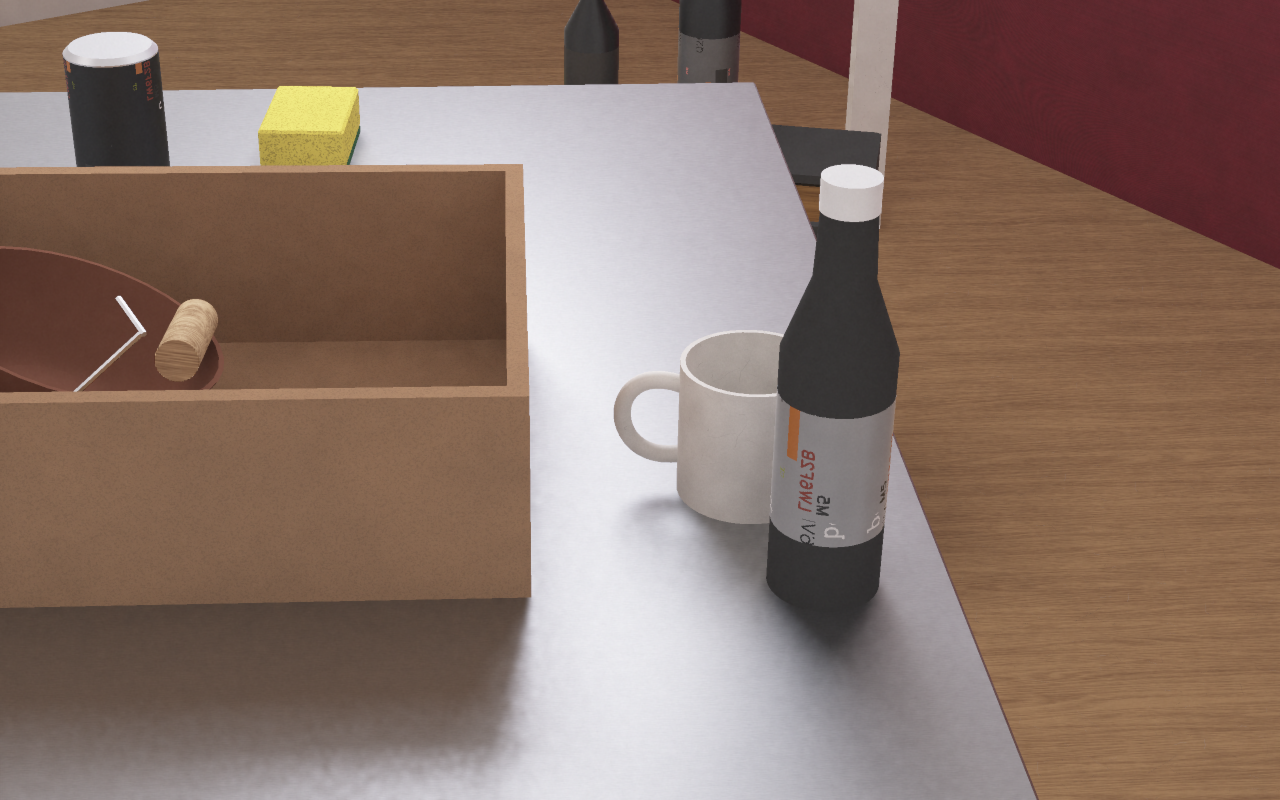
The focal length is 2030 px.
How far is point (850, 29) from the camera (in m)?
4.436
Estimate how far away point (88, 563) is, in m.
1.032
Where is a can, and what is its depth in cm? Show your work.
Location: (116, 101)
Opposite edges: (69, 105), (162, 96)
Size in the image = sqrt((162 - 69)^2 + (105 - 96)^2) = 93 px
Physical size: about 6.4 cm
Distance from the camera = focal length * physical size / size in the image = 2030 * 6.4 / 93 = 139.7 cm
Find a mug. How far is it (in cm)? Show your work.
Location: (717, 423)
Opposite edges: (688, 505), (701, 338)
Size in the image = sqrt((701 - 688)^2 + (505 - 338)^2) = 168 px
Physical size: about 9.5 cm
Distance from the camera = focal length * physical size / size in the image = 2030 * 9.5 / 168 = 114.8 cm
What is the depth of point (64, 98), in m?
1.683
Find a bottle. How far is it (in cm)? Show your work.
Location: (835, 410)
Opposite edges: (823, 611), (851, 164)
Size in the image = sqrt((851 - 823)^2 + (611 - 164)^2) = 448 px
Physical size: about 23.6 cm
Distance from the camera = focal length * physical size / size in the image = 2030 * 23.6 / 448 = 106.9 cm
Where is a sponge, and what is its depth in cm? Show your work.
Location: (310, 126)
Opposite edges: (260, 126), (359, 126)
Size in the image = 359 - 260 = 99 px
Physical size: about 8.0 cm
Distance from the camera = focal length * physical size / size in the image = 2030 * 8.0 / 99 = 164.0 cm
